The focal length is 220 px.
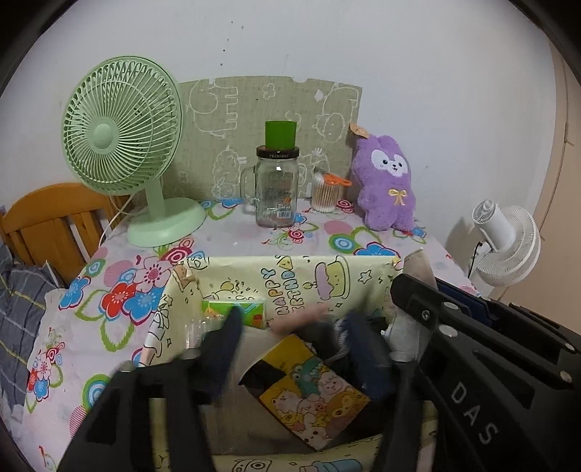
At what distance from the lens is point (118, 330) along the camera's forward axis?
0.658 feet

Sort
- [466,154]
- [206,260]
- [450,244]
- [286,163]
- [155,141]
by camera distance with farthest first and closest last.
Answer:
[450,244] > [466,154] > [286,163] > [155,141] > [206,260]

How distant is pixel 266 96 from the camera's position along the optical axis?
0.372 metres

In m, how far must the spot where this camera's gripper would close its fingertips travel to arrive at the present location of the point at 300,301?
0.068

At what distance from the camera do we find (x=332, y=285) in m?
0.190

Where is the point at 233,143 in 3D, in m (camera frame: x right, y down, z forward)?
(-0.127, -0.237, 0.425)

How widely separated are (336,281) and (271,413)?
118 millimetres

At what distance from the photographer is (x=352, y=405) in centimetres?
11.1

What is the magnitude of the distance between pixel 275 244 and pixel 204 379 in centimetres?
30.2

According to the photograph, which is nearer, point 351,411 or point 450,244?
point 351,411

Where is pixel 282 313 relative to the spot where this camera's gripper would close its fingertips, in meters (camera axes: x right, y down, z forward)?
(-0.009, 0.020, 0.070)

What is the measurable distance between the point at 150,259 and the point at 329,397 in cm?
32.5

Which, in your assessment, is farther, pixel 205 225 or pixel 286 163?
pixel 205 225

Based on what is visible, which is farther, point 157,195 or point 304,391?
point 157,195

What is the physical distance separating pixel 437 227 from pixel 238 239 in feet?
2.060

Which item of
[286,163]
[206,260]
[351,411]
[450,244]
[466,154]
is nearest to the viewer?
[351,411]

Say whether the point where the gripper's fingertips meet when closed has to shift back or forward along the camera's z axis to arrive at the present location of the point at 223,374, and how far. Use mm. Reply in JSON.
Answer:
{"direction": "back", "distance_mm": 57}

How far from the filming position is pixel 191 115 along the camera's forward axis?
1.213ft

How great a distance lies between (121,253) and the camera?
1.021 feet

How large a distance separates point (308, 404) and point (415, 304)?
86 millimetres

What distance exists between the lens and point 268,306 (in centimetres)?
19.5

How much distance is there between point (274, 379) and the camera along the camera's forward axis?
0.388ft

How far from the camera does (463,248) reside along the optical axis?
2.317 ft

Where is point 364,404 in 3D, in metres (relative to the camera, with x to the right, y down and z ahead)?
(0.045, 0.095, 0.113)

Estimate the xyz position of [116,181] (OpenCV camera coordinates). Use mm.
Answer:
(-249, -102, 231)

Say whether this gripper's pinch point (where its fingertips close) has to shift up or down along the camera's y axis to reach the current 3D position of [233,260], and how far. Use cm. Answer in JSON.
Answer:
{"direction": "up", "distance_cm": 3.0}

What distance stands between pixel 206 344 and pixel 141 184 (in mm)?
298
